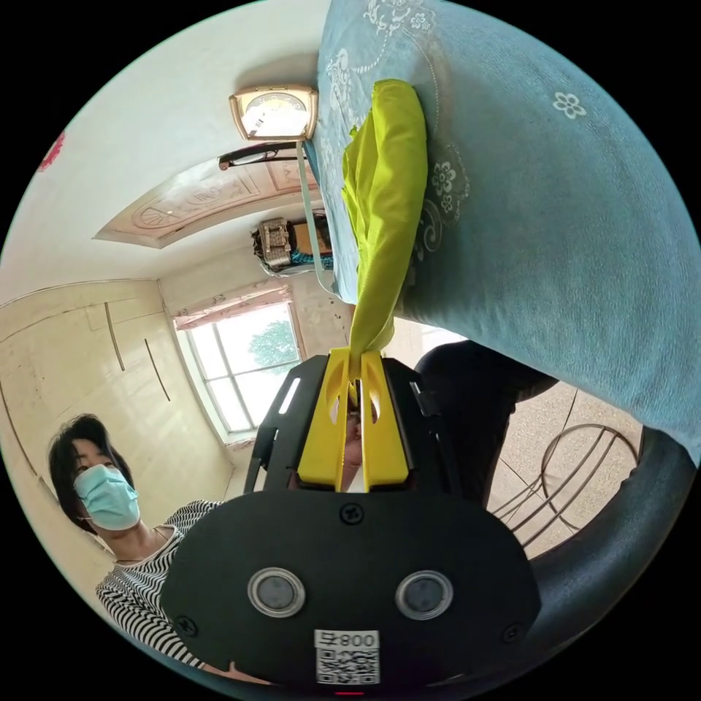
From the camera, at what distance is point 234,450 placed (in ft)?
13.804

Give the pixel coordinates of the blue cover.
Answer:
(555,218)

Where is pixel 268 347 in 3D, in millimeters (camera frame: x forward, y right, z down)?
(3899, -1706, -140)

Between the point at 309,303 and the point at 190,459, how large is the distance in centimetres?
384.7

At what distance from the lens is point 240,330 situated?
366.5cm

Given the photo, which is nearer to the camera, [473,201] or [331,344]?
[473,201]

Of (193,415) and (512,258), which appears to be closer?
(512,258)

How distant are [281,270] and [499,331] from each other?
10.024ft

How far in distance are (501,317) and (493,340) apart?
3.4 centimetres

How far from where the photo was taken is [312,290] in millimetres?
3493

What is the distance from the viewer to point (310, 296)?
351.6 centimetres

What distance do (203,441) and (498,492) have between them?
5016mm

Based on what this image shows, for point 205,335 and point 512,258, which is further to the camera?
point 205,335

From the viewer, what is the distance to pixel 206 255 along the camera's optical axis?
2.724 m

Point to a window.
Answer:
(241, 365)

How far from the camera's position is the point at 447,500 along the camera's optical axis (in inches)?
1.80

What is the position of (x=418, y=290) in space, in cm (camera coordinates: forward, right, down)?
(28.9, 9.9, -9.7)

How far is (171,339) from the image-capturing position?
3.146 meters

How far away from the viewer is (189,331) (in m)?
3.438
